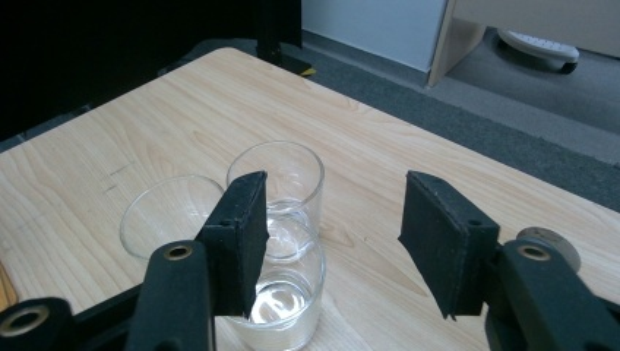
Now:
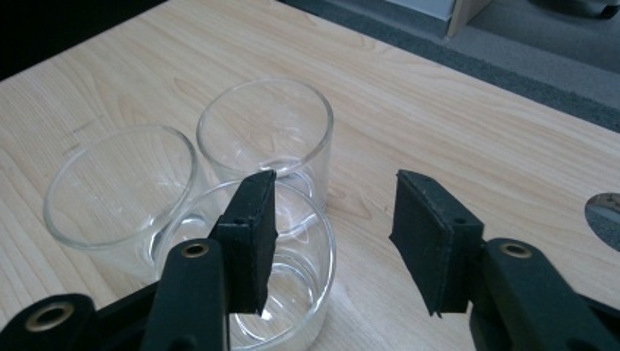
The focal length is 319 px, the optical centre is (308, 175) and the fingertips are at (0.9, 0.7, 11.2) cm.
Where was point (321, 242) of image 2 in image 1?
[315, 258]
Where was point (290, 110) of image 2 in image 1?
[291, 160]
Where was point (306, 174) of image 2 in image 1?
[304, 212]
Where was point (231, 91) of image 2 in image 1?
[251, 150]
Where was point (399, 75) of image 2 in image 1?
[377, 132]
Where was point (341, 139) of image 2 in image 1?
[330, 184]
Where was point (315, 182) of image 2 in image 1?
[310, 218]
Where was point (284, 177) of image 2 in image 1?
[287, 214]
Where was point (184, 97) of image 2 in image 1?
[203, 147]
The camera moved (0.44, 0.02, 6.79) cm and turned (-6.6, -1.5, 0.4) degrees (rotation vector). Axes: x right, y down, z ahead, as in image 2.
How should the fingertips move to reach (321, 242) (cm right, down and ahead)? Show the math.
Same point in image 1: (315, 258)
Lens distortion: small
Corrected for the turn = (315, 258) rotated by (6.6, 1.5, -0.4) degrees = (324, 220)
Shift in y = 220 − 242 = -22 px
Pixels from centre = 220 − 175 = 45 px
Depth = (focal length × move down − pixels from centre × move ahead) ÷ shift = (319 × 0.02 − 45 × 6.79) ÷ (-22) = (6.38 − 305.55) ÷ (-22) = -299.17 ÷ (-22) = 13.6 cm
Right of the camera = (x − centre x) × depth ÷ focal length = (321 − 308) × 13.6 ÷ 319 = 0.6 cm
Down from the camera = (y − centre y) × depth ÷ focal length = (242 − 175) × 13.6 ÷ 319 = 2.9 cm
Offset = (right, down, depth) − fingertips = (0.6, 2.9, 13.6) − (0.9, 0.7, 11.2) = (-0.3, 2.2, 2.4) cm
Would closing now pinch that exact spot? no
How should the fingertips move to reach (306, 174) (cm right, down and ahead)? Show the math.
Same point in image 1: (304, 212)
Lens distortion: small
Corrected for the turn = (304, 212) rotated by (6.6, 1.5, -0.4) degrees = (312, 175)
Shift in x = 312 − 306 = 6 px, too small to triangulate
Depth ≈ 16.0 cm
Right of the camera = (x − centre x) × depth ÷ focal length = (306 − 308) × 16.0 ÷ 319 = -0.1 cm
Down from the camera = (y − centre y) × depth ÷ focal length = (174 − 175) × 16.0 ÷ 319 = -0.1 cm
Offset = (right, down, depth) − fingertips = (-0.1, -0.1, 16.0) − (0.9, 0.7, 11.2) = (-1.0, -0.8, 4.8) cm
Would closing now pinch that exact spot? no
